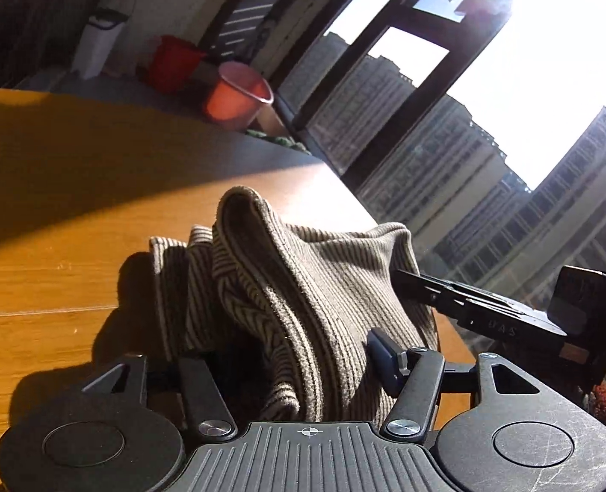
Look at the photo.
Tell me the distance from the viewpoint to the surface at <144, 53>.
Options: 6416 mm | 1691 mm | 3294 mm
1691 mm
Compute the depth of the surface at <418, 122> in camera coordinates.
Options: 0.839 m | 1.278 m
1.278 m
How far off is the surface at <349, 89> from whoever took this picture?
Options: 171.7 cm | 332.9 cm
171.7 cm
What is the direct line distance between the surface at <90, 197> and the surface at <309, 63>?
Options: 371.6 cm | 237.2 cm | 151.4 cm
237.2 cm
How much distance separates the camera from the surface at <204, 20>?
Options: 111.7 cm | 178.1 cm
178.1 cm
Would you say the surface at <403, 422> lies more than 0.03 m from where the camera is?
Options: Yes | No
Yes
